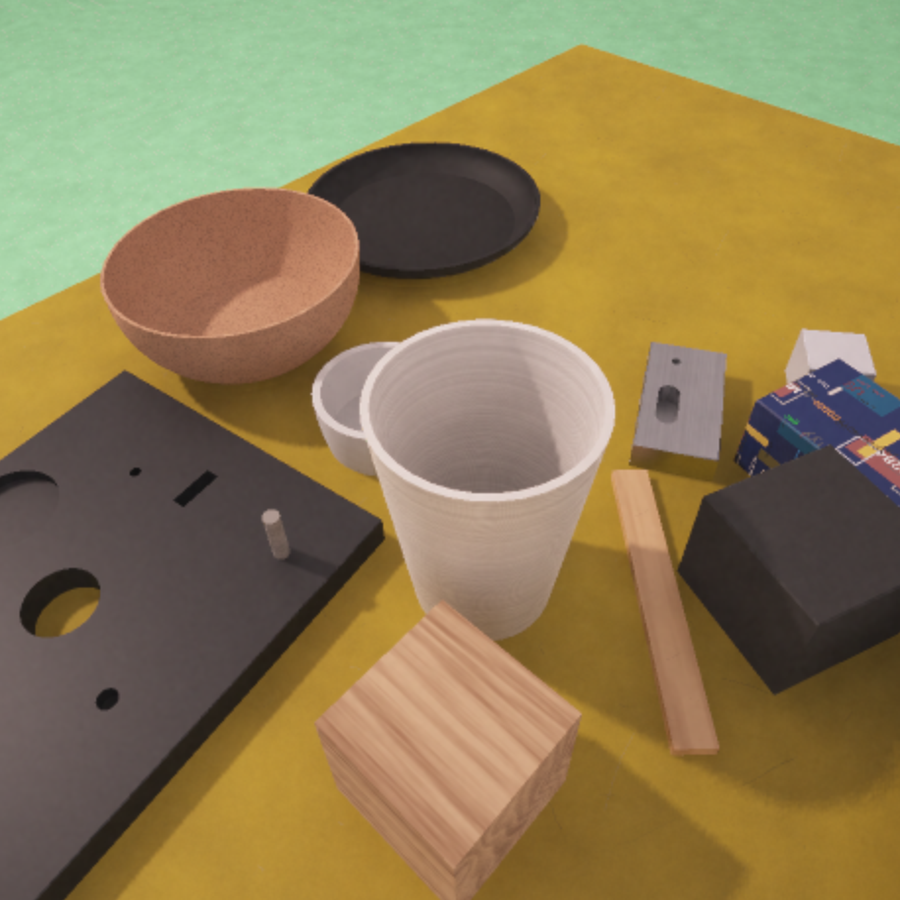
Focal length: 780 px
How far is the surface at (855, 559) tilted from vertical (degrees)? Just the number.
90
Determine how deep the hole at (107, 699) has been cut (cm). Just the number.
0.7
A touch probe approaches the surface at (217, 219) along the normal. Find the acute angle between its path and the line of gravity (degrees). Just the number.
81
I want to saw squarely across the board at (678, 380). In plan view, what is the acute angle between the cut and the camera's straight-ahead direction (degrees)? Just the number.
74
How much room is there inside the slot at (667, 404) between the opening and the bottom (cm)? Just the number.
1.1
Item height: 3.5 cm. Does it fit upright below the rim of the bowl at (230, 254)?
Yes.
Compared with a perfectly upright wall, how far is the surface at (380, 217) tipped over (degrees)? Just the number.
90
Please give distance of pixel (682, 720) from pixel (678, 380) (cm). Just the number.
17.2
